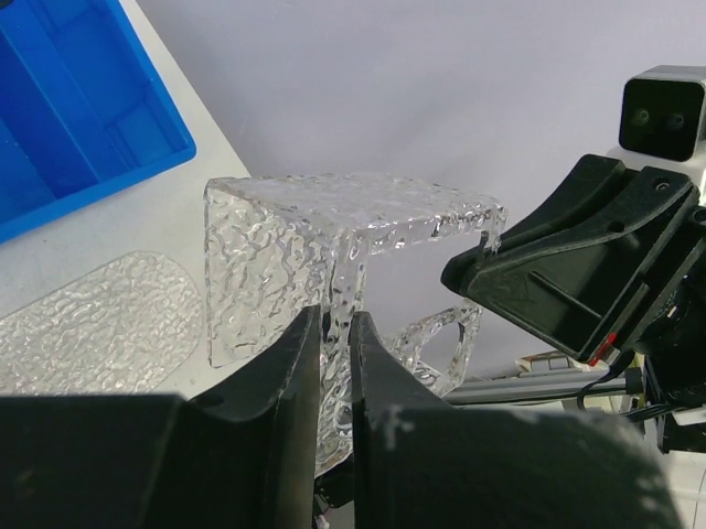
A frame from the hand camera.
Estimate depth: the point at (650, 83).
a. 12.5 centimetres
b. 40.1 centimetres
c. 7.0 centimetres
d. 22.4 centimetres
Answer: d.
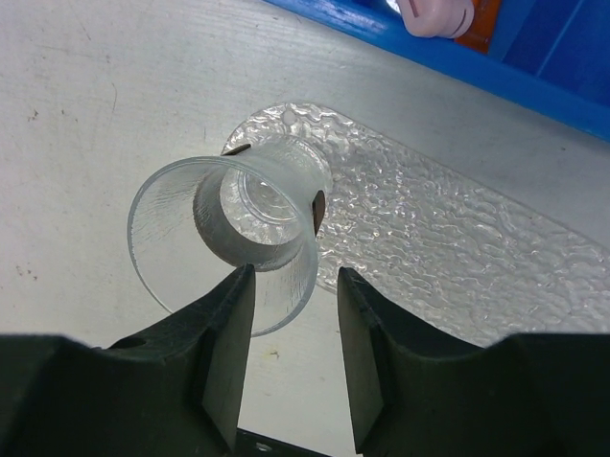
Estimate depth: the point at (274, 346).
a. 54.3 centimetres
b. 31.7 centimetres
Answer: b.
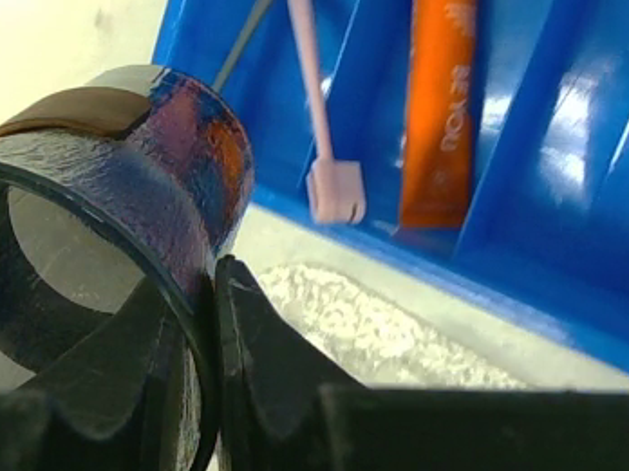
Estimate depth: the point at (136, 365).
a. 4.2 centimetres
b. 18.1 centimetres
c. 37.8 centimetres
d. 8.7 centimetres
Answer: d.
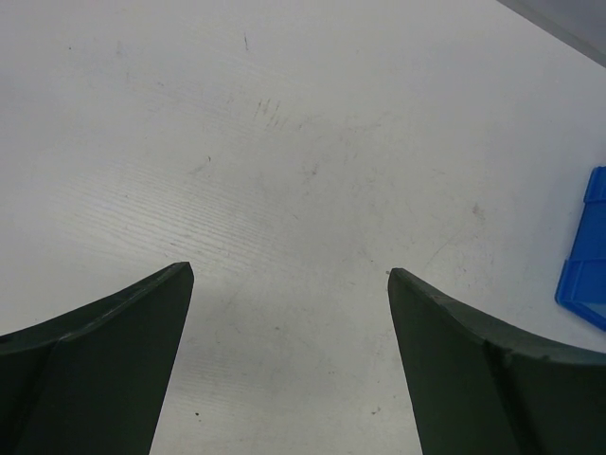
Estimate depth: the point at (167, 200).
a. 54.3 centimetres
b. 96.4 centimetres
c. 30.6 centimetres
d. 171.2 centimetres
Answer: c.
